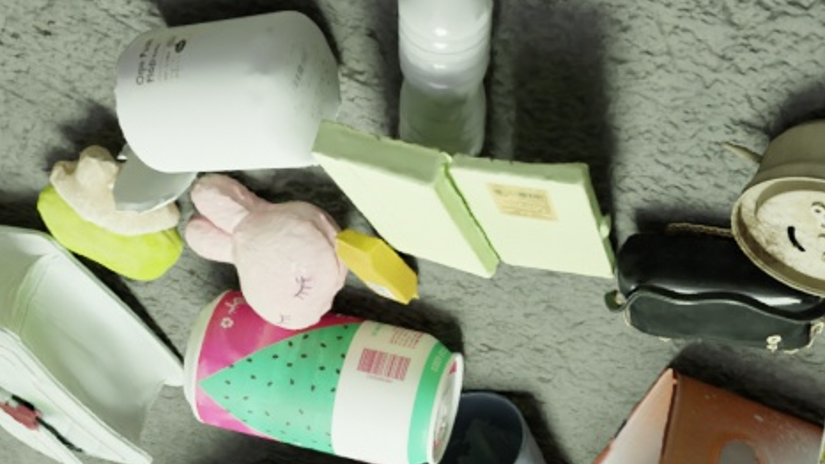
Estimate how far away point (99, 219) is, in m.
0.955
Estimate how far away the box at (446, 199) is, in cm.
84.5
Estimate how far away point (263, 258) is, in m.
0.944
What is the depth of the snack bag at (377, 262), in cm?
95.4
